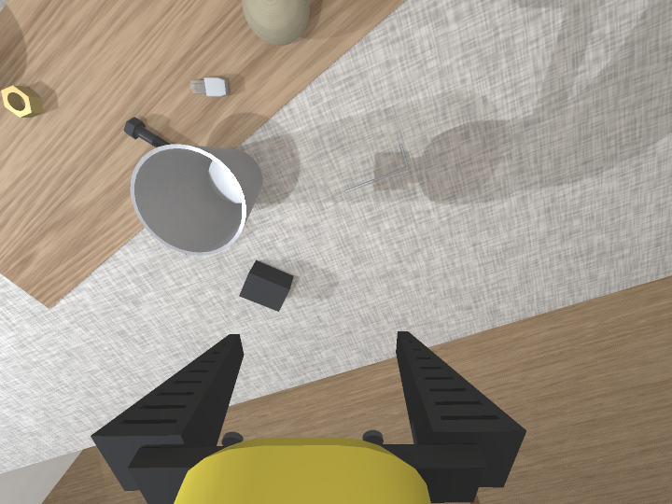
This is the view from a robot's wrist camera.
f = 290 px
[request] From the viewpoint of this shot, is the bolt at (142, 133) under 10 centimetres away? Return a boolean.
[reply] False
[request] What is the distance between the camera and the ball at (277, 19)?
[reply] 23.3 centimetres
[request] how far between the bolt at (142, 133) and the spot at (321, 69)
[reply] 19.7 centimetres
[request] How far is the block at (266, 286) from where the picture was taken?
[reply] 36.0 centimetres
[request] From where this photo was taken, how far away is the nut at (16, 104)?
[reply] 30.1 centimetres
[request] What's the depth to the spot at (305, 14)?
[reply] 24.4 centimetres
